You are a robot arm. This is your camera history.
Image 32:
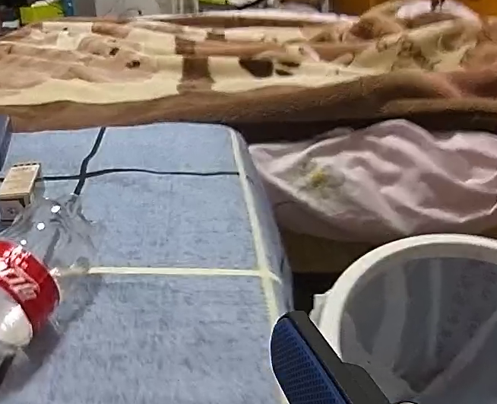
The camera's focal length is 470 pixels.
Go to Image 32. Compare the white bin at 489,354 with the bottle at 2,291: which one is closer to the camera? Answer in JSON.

{"answer": "bottle"}

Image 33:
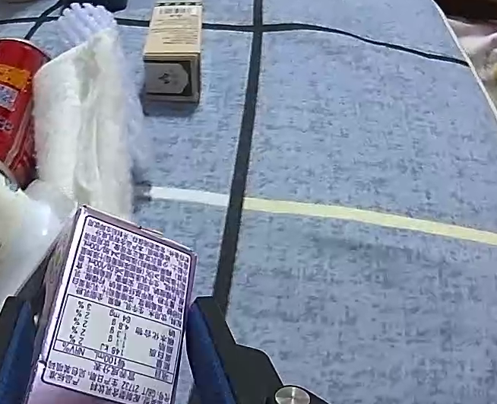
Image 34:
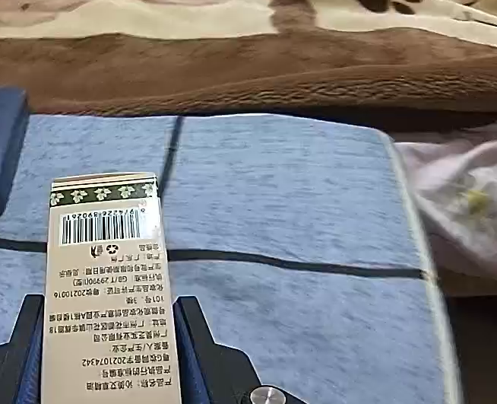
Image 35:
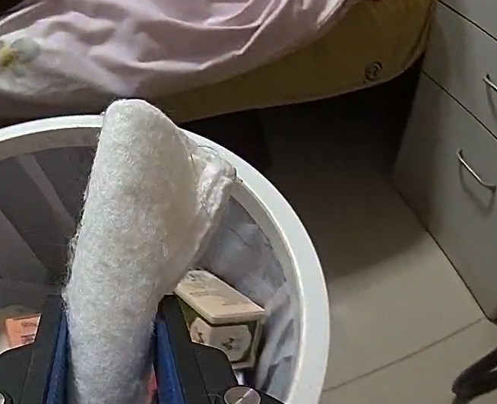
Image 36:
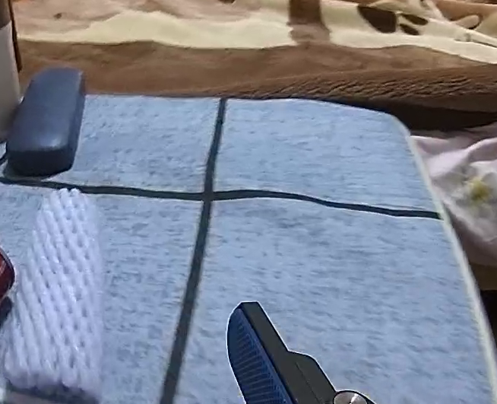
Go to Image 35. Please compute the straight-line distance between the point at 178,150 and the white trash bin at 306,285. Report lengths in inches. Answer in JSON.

{"answer_in": 3.4}

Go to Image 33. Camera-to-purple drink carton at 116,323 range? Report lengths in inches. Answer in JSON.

{"answer_in": 4.1}

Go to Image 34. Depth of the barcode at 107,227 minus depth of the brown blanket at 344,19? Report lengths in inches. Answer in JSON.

{"answer_in": -21.8}

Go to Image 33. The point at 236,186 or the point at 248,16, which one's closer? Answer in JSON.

{"answer": "point at 236,186"}

